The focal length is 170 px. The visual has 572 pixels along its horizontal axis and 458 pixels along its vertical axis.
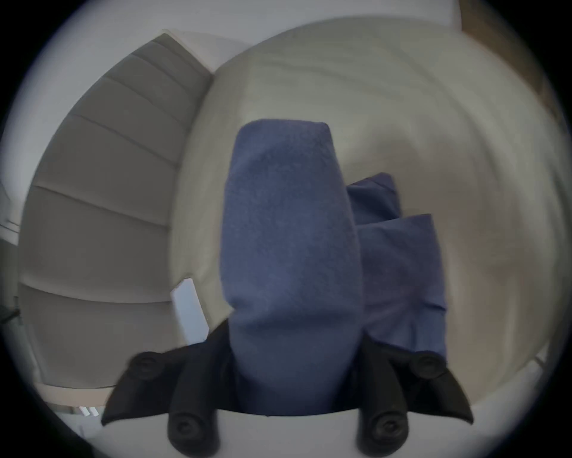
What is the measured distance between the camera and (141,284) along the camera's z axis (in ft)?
0.75

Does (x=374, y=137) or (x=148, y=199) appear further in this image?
(x=148, y=199)

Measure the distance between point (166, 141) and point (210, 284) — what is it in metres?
0.35

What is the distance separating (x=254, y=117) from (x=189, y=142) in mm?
227

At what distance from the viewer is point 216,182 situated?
0.29 meters

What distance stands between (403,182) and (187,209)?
15.06 inches

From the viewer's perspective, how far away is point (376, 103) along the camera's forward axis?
16.8 centimetres

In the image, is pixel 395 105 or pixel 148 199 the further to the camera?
pixel 148 199

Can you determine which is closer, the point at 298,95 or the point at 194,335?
the point at 298,95

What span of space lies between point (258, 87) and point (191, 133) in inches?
8.94

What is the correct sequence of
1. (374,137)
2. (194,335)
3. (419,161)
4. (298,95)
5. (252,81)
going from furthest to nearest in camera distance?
(252,81), (194,335), (298,95), (374,137), (419,161)

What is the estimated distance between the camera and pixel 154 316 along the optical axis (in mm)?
235

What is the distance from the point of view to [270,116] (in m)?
0.26

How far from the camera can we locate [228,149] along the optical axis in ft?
0.96

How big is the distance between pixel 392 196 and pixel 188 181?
1.341ft

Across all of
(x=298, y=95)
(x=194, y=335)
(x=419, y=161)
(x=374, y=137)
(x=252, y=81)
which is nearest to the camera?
(x=419, y=161)

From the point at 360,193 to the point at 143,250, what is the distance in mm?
359

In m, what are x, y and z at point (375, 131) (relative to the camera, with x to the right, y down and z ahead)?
(0.108, -0.119, 0.165)

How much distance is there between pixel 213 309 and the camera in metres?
0.26

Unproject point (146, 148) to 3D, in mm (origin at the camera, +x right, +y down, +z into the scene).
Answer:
(-307, -178, 261)

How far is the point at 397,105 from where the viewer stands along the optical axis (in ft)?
0.50

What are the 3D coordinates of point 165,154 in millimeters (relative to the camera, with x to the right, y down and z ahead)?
(-284, -178, 307)

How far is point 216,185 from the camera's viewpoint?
11.30 inches
